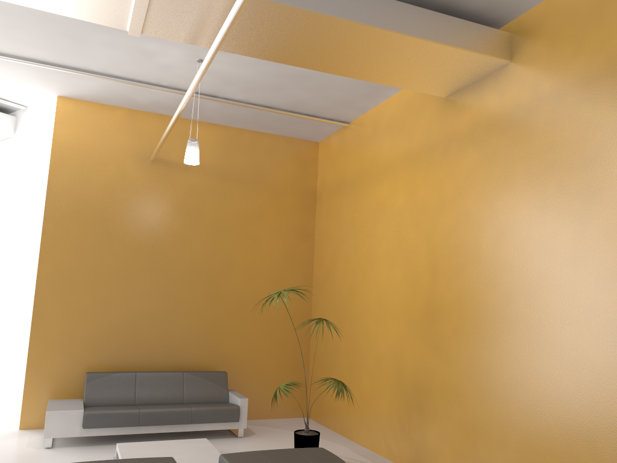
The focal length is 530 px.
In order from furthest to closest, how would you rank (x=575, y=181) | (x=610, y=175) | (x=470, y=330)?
(x=470, y=330) > (x=575, y=181) > (x=610, y=175)

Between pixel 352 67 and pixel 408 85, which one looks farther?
pixel 408 85

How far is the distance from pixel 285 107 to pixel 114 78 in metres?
2.27

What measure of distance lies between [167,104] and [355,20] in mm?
4056

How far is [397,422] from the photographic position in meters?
6.16

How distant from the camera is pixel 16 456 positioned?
5743 millimetres

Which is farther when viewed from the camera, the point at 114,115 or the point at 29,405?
the point at 114,115

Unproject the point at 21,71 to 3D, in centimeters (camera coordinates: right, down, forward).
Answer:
(-361, -201, 672)

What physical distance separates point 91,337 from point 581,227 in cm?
618

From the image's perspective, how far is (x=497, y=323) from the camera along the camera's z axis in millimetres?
4867

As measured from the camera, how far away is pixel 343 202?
800 cm

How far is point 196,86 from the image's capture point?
5.09 m

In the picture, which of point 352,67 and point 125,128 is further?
point 125,128

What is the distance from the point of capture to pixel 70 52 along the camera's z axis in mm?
6132

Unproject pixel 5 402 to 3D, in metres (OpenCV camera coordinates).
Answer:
(-4.07, 2.29, 7.17)

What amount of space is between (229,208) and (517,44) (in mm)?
4808

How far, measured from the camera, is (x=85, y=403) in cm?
675

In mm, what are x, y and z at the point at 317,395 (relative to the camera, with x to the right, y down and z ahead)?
(134, 2515, 8183)

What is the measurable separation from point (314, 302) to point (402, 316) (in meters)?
2.52

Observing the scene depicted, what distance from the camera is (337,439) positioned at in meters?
7.13

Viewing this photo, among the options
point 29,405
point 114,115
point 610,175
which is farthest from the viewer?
point 114,115

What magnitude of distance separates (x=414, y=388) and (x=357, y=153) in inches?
135

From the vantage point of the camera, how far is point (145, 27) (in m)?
4.53
